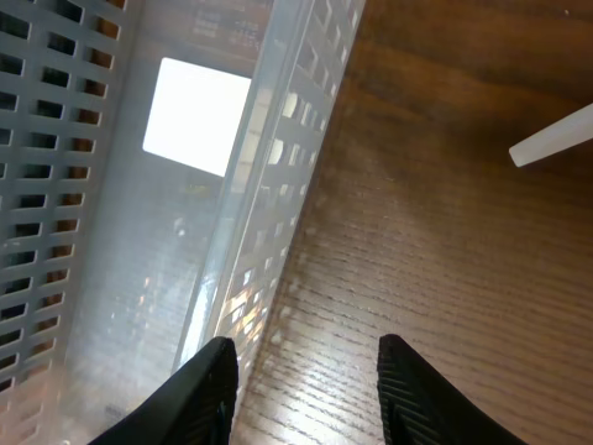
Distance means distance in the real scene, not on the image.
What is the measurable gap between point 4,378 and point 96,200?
3.91 inches

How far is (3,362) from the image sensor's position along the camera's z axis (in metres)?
0.196

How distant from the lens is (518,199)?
0.153 metres

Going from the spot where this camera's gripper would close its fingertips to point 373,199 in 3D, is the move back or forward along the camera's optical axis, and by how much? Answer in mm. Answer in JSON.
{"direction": "forward", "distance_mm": 74}

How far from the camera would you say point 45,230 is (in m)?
0.192

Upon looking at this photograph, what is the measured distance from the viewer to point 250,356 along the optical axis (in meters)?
0.186

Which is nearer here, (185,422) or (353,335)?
(185,422)

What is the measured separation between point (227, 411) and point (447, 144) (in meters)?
0.125

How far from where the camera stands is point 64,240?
0.659 feet

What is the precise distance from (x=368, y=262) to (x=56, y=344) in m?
0.174

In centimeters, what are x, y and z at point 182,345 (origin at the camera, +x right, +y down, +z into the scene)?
(-5.7, 6.2, 20.1)

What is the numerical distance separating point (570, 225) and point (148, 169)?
18.2cm

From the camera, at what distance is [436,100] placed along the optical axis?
0.157 m

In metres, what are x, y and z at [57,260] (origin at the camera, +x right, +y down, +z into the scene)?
(-0.120, 0.019, 0.201)

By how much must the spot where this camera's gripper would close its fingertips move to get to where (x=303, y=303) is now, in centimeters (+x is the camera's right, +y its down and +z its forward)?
(0.2, 0.2, 8.8)

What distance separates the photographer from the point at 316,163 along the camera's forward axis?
174 millimetres

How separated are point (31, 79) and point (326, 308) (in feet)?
0.526

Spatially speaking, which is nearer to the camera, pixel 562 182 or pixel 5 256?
pixel 562 182

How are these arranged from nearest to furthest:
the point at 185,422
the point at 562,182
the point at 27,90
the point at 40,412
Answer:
the point at 185,422 < the point at 562,182 < the point at 27,90 < the point at 40,412

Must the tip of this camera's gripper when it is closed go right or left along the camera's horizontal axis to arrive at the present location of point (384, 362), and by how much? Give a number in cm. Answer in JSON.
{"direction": "right", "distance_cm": 2.0}

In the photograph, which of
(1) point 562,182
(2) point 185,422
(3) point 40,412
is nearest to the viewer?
(2) point 185,422

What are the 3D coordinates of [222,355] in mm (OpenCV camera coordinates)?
(-16, 28, 86)

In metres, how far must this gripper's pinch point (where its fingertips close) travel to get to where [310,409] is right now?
0.107

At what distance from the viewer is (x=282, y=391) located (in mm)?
190

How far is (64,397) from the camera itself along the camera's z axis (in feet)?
0.745

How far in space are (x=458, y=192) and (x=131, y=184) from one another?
5.97 inches
